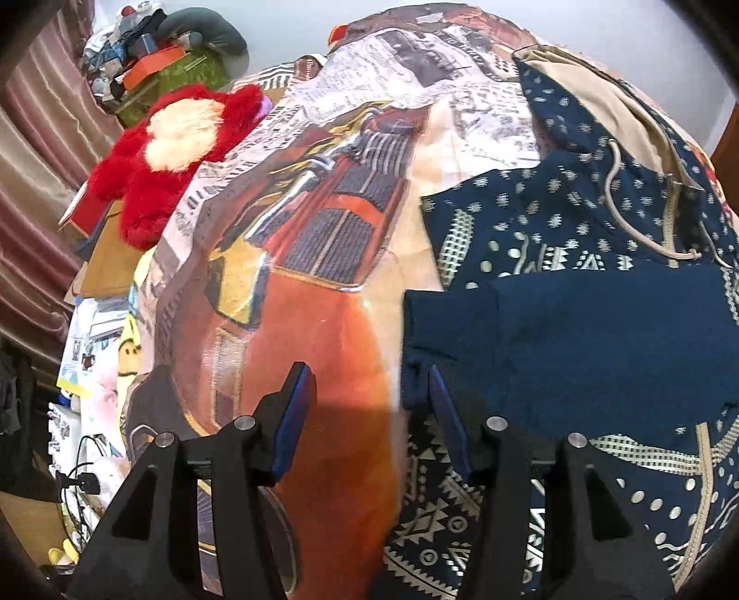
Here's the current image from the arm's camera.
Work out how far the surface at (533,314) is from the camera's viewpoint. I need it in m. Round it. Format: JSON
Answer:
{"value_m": 0.14}
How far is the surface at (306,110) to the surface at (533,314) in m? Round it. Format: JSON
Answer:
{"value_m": 0.31}
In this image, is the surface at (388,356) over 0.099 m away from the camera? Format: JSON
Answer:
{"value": true}
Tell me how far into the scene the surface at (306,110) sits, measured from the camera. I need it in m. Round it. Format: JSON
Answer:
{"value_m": 0.27}
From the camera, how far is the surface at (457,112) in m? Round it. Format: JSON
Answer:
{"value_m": 0.23}
